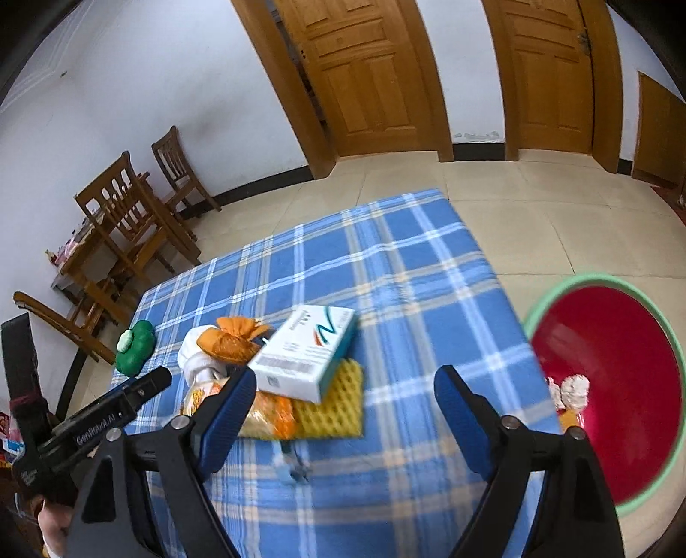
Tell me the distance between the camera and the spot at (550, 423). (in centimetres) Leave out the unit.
12.0
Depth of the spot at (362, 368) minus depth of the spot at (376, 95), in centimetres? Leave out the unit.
-119.5
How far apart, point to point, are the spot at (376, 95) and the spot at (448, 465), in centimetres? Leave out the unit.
195.2
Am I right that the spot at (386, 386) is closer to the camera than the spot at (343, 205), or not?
Yes
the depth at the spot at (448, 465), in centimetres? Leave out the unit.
13.3
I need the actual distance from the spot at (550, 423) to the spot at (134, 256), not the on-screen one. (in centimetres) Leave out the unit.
170.4
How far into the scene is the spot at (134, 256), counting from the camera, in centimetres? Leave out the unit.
113.5
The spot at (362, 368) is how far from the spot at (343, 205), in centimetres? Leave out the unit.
137.3
